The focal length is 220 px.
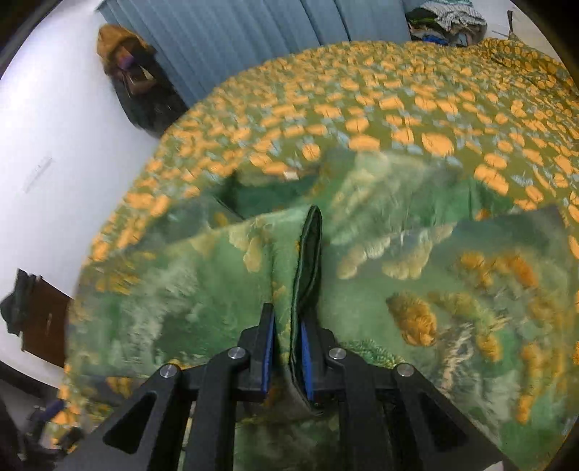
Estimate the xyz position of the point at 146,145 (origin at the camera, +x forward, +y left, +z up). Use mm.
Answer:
(1659, 1338, 967)

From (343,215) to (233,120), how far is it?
45.5cm

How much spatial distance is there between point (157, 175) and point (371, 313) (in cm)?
53.9

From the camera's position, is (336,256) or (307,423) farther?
(336,256)

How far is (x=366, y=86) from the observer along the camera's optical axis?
37.4cm

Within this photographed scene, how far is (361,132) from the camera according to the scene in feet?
0.889

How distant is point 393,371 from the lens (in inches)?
2.60

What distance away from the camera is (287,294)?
126 millimetres

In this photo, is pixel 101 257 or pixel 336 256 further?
pixel 101 257

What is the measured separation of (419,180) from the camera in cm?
16.6

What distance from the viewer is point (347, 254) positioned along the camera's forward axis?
14.0 cm

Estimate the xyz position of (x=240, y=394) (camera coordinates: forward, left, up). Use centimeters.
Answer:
(6.4, 1.6, -5.2)

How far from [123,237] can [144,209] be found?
7.2cm

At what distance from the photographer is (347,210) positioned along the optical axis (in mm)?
167

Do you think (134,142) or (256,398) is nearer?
(256,398)

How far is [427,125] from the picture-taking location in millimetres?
242

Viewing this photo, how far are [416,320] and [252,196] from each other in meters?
0.192

